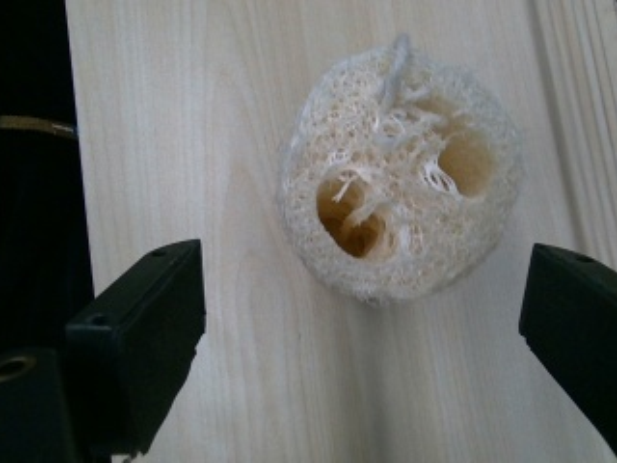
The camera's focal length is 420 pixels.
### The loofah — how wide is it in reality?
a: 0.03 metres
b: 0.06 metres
b

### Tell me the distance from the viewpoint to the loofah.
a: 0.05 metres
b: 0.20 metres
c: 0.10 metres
c

